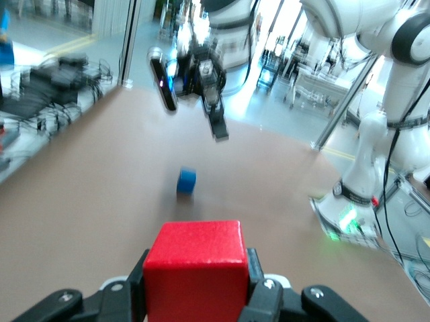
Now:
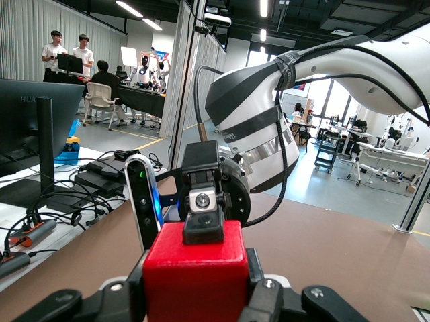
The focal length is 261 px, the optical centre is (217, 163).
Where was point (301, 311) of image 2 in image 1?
on the gripper
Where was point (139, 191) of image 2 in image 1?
moved
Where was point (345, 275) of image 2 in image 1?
[270, 179]
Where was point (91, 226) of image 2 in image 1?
[55, 137]
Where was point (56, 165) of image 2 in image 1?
out of view
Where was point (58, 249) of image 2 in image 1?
[31, 156]
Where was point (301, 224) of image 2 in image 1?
[241, 141]
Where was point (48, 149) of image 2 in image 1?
out of view
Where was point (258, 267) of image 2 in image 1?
on the gripper
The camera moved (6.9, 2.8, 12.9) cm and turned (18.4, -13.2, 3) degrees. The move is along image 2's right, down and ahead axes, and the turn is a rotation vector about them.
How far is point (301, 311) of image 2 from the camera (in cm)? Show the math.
Same point in image 1: it moves with the camera, so can't triangulate
Depth by eye ≈ 10.3 cm
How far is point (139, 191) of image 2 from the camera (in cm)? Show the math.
Same point in image 1: it moved, so can't triangulate
Depth by eye ≈ 24.6 cm
